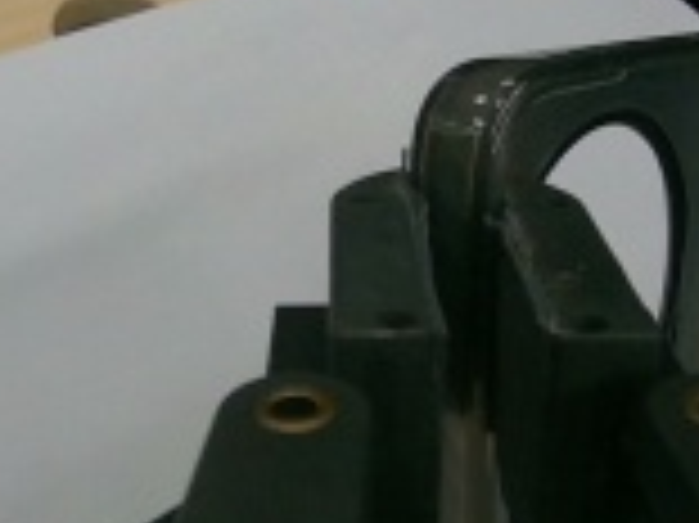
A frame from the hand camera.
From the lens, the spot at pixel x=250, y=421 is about 0.072 m away.
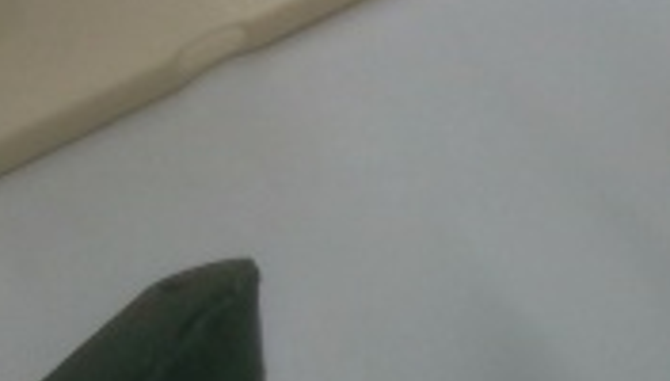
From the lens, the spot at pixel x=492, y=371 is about 0.169 m away.
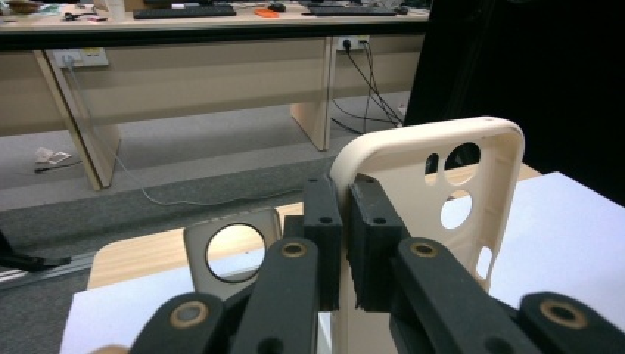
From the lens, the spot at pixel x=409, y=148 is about 0.119 m away.
